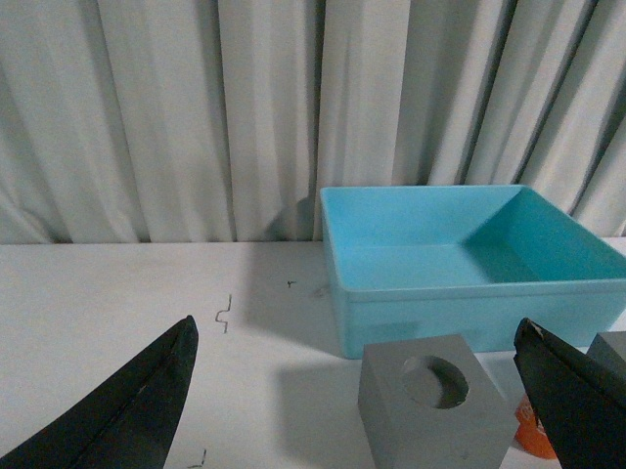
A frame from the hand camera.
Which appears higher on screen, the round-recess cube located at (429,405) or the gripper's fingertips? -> In the image, the gripper's fingertips appear higher than the round-recess cube located at (429,405).
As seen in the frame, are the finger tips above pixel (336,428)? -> Yes.
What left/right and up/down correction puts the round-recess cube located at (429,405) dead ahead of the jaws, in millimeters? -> Move 79 mm to the right and 182 mm down to align with the round-recess cube located at (429,405).
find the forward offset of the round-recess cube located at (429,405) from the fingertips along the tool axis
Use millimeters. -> Approximately 112 mm.
